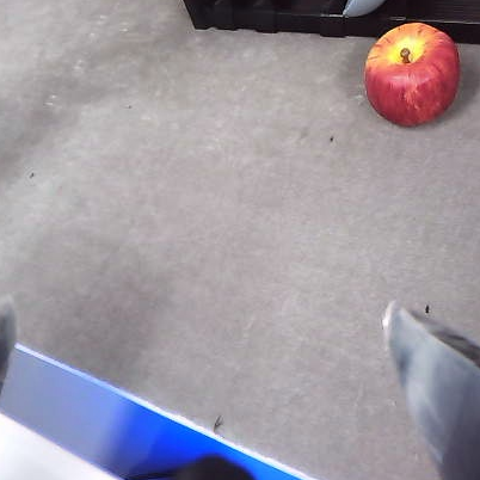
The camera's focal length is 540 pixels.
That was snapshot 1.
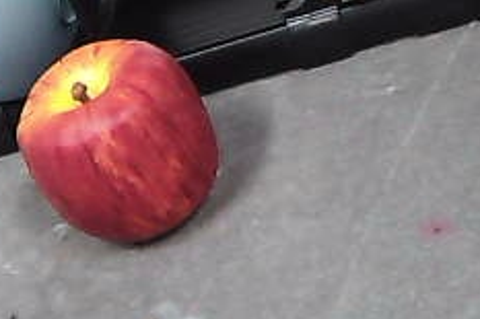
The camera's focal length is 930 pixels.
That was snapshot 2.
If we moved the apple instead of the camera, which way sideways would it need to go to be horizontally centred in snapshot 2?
Right.
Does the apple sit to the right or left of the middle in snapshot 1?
Right.
